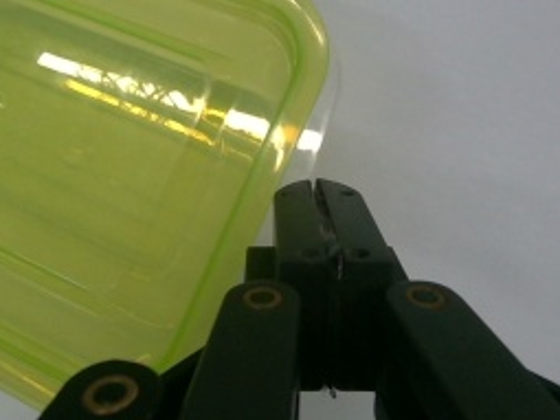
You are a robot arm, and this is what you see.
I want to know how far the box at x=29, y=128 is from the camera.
16.4cm

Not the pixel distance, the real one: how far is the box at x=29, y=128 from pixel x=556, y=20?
18.4cm

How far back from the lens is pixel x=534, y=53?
15.7cm

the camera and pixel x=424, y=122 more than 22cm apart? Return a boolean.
False

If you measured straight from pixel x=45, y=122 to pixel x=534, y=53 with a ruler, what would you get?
16.8cm

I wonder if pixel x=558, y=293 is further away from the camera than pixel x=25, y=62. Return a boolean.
False

